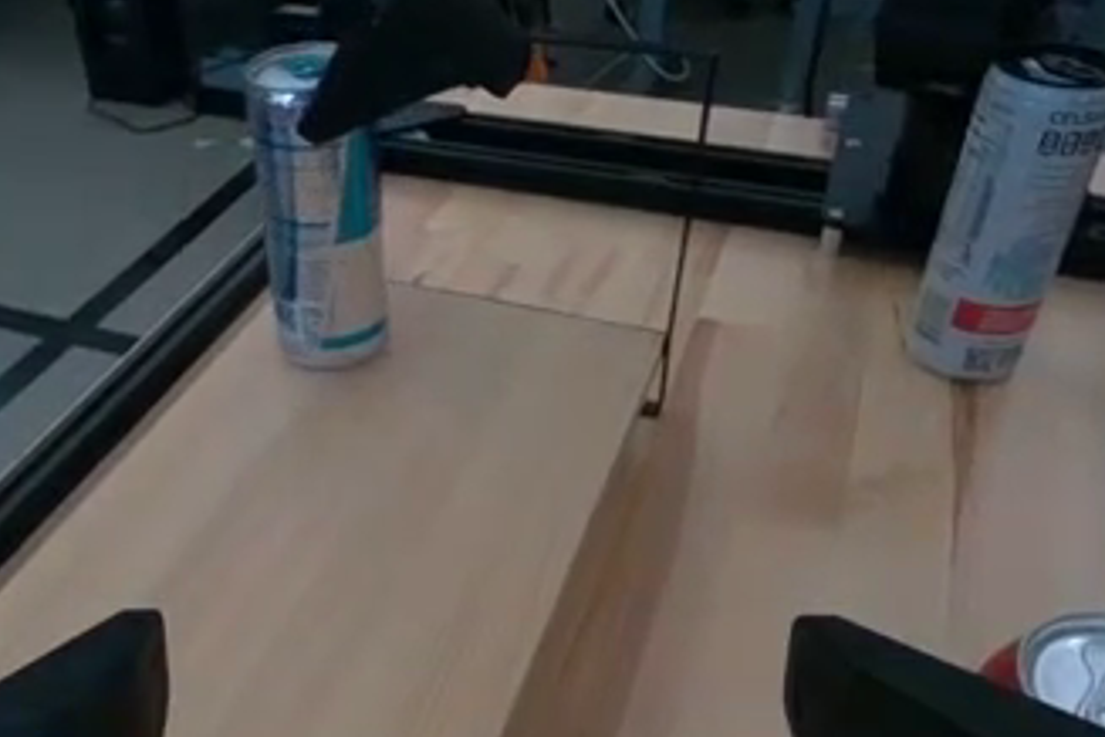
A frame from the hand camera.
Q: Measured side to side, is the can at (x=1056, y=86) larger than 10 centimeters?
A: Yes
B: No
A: B
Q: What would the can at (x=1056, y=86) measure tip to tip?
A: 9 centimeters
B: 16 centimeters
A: B
